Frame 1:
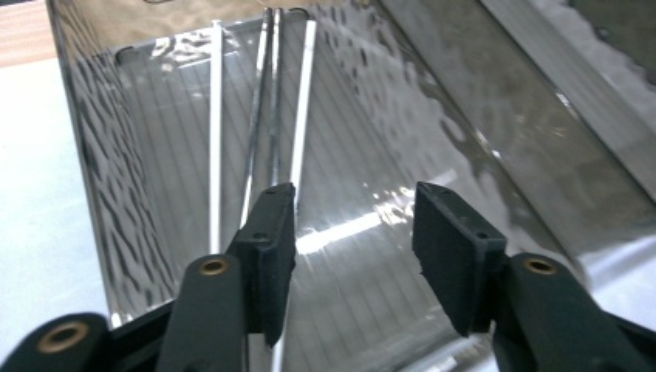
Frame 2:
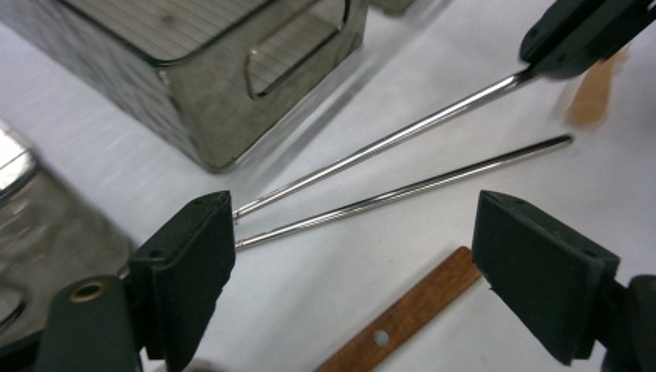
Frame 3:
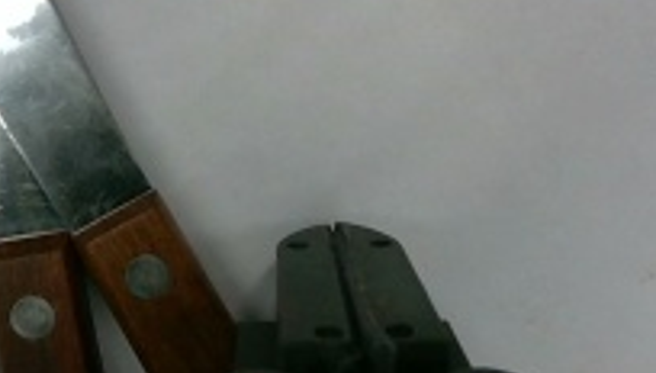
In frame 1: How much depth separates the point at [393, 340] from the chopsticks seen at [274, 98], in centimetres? 5.7
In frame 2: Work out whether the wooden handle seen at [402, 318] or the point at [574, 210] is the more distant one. point at [574, 210]
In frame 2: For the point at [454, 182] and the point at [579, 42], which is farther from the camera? point at [454, 182]
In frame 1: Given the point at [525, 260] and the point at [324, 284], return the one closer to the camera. point at [525, 260]
